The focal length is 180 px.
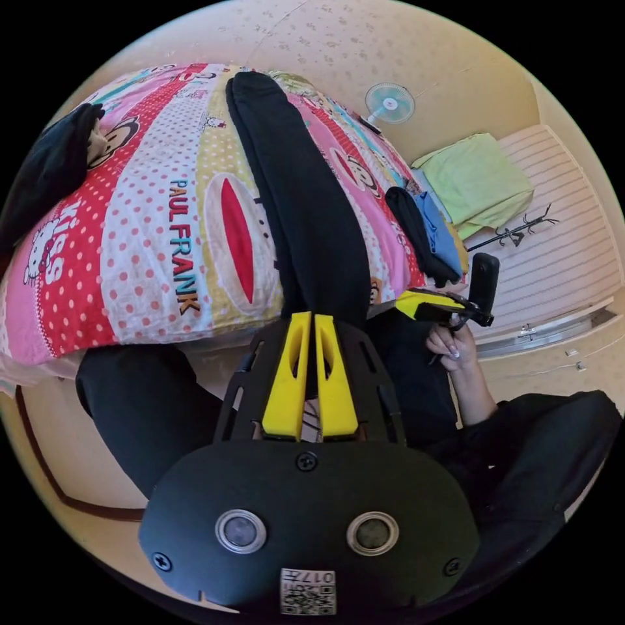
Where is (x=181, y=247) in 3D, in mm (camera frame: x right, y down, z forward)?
(-149, -80, 163)

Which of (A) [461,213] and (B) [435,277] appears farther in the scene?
(A) [461,213]

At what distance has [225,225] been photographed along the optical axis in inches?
7.70

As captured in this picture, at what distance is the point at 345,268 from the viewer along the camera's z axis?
26.8 cm

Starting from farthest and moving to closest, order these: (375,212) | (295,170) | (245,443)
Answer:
(375,212)
(295,170)
(245,443)

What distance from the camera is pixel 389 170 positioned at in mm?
680

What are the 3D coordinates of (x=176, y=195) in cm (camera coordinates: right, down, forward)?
(-17.8, -15.6, 16.0)

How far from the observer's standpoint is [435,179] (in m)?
1.402

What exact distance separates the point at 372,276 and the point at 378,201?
1.043 feet

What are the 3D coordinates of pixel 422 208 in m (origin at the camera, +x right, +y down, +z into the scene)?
(0.356, -0.370, 0.494)

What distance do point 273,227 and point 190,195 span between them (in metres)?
0.124

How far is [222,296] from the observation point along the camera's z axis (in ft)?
0.647

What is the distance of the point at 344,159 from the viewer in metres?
0.457

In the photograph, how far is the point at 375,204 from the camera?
0.446 m

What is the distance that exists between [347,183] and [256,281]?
39.1 cm

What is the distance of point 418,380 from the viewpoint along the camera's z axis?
384mm

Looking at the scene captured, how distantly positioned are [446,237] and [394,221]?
0.221 meters

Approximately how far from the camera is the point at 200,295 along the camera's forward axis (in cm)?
18.3

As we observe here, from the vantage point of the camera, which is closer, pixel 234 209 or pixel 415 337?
pixel 234 209

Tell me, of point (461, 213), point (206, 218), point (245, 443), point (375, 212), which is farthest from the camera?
point (461, 213)

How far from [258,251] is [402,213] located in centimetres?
49.2

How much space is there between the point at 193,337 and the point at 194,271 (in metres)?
0.082

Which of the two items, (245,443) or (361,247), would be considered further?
(361,247)
